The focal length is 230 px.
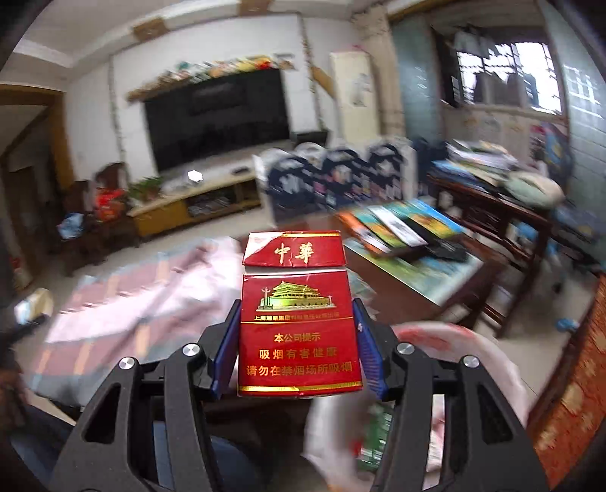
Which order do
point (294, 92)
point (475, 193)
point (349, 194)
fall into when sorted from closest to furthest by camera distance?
point (475, 193) < point (349, 194) < point (294, 92)

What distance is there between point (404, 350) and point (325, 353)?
0.118ft

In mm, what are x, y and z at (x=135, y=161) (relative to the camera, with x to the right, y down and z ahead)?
(-1949, -999, 2122)

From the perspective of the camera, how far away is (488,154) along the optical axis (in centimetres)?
59.5

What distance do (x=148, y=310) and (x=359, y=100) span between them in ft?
8.841

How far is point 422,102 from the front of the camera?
2019 millimetres

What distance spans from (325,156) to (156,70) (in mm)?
2317

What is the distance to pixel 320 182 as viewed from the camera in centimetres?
160.4

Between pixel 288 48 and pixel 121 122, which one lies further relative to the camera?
pixel 288 48

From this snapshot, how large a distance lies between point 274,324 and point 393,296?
35.4 centimetres

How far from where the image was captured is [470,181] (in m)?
0.625

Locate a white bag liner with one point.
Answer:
(499, 365)

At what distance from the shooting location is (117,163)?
2043mm

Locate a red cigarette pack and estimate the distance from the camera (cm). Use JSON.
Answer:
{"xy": [297, 326], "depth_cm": 10.1}

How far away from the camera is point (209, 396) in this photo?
5.9cm

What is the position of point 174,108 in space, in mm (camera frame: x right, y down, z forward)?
(-1419, -1542, 2009)

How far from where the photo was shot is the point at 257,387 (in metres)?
0.084

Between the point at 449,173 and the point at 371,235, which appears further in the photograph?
the point at 449,173

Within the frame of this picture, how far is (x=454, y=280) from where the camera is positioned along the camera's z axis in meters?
0.396
